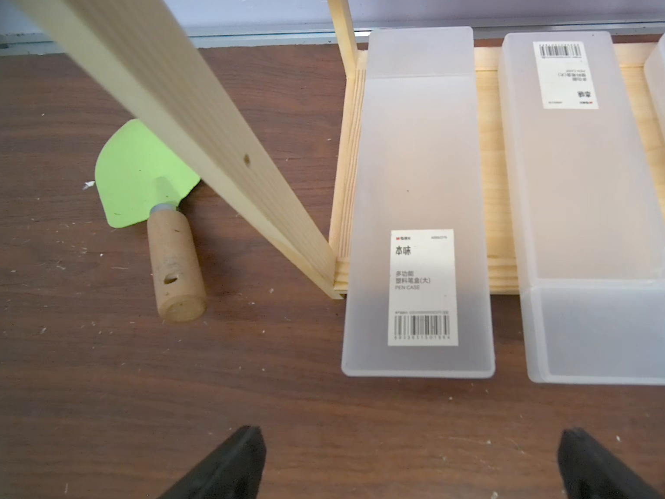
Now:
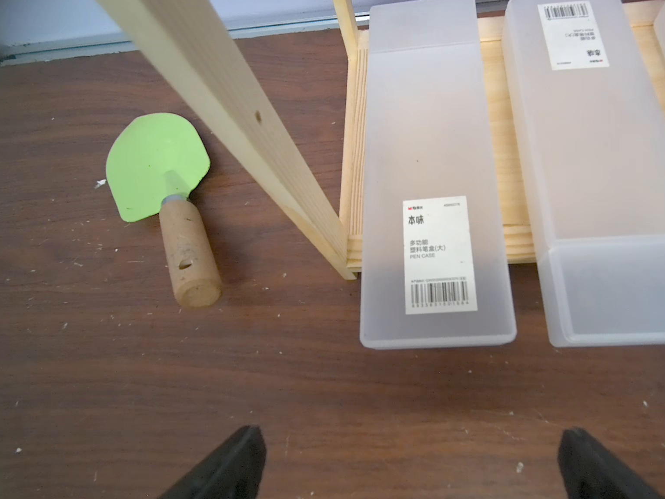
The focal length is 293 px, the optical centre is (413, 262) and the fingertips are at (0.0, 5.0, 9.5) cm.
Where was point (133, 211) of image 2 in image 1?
[120, 217]
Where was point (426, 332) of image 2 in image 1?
[407, 363]
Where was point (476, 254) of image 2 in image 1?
[460, 288]
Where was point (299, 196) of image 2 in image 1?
[284, 228]
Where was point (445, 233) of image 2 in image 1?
[431, 265]
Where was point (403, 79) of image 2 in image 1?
[398, 107]
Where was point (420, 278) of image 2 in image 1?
[404, 309]
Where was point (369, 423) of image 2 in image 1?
[348, 445]
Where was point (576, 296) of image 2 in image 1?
[555, 335]
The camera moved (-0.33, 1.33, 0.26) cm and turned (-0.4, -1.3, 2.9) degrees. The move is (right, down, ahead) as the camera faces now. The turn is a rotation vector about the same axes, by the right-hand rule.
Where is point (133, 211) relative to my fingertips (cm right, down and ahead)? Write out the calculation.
Same point in image 1: (120, 217)
Lens distortion: small
With the camera's turn undone = (120, 217) rotated by (0.4, 1.3, -2.9) degrees = (131, 230)
Parallax in y = 230 - 211 = 19 px
Pixels from centre = 230 - 262 = -32 px
Depth = (focal length × move down - pixels from centre × move ahead) / parallax = (293 × 1.33 - (-32) × 0.26) / 19 = (389.69 - (-8.32)) / 19 = 398.01 / 19 = 20.9 cm
Right of the camera = (x - centre x) × depth / focal length = (133 - 413) × 20.9 / 293 = -20.0 cm
Down from the camera = (y - centre y) × depth / focal length = (211 - 262) × 20.9 / 293 = -3.6 cm
Offset = (right, down, depth) - fingertips = (-20.0, -3.6, 20.9) - (0.0, 5.0, 9.5) = (-20.0, -8.6, 11.4) cm
Is that point where the fingertips would close? no
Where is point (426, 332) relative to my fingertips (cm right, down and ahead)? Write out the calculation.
Same point in image 1: (407, 363)
Lens distortion: small
With the camera's turn undone = (407, 363) rotated by (0.4, 1.3, -2.9) degrees = (419, 361)
Parallax in y = 361 - 332 = 29 px
Pixels from centre = 361 - 262 = 99 px
Depth = (focal length × move down - pixels from centre × move ahead) / parallax = (293 × 1.33 - 99 × 0.26) / 29 = (389.69 - 25.74) / 29 = 363.95 / 29 = 12.5 cm
Right of the camera ≈ 0.5 cm
Down from the camera ≈ 2.8 cm
Offset = (right, down, depth) - fingertips = (0.5, 2.8, 12.5) - (0.0, 5.0, 9.5) = (0.5, -2.2, 3.0) cm
Is that point where the fingertips would close? no
